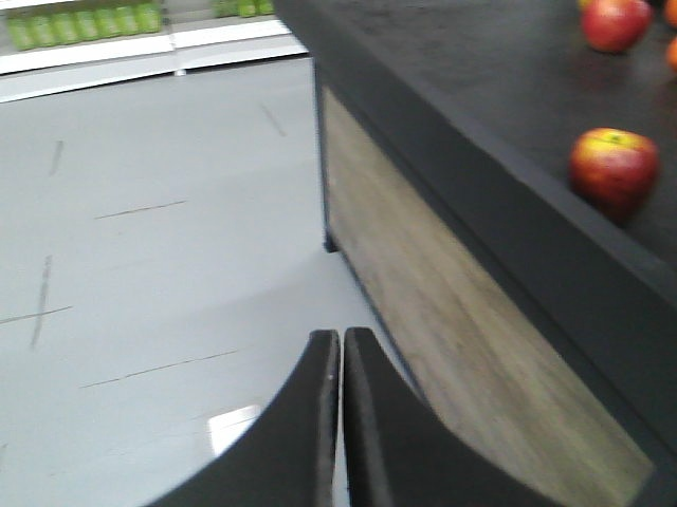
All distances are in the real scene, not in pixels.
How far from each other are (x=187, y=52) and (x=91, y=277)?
158.3cm

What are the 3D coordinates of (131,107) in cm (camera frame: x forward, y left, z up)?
(245.0, 94.5, 60.6)

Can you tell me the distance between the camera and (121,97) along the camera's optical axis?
99.71 inches

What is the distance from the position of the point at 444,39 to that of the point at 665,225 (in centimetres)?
58.1

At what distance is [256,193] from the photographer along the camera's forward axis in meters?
1.824

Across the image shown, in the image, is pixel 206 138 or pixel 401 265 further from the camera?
pixel 206 138

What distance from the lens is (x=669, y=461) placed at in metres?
0.393

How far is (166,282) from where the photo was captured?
4.855 ft

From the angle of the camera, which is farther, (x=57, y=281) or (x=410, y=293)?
(x=57, y=281)

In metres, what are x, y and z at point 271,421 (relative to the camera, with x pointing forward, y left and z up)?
(0.081, 0.010, -0.028)

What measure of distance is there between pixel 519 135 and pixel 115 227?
4.610 feet

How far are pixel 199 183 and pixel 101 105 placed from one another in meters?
0.939

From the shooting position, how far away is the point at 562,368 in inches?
22.38

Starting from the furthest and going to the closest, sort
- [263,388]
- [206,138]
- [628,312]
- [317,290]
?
[206,138], [317,290], [263,388], [628,312]

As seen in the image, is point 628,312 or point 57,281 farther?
point 57,281

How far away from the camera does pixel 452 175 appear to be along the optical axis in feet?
1.869

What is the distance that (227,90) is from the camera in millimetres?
2565

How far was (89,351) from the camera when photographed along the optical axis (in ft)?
4.254

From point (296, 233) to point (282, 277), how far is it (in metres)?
0.203

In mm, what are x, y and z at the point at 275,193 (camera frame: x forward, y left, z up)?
(1818, 209, 152)

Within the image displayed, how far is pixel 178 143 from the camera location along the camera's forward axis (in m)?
2.147

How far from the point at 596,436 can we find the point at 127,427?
3.085ft

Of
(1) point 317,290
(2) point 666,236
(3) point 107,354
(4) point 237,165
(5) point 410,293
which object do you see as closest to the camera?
(2) point 666,236
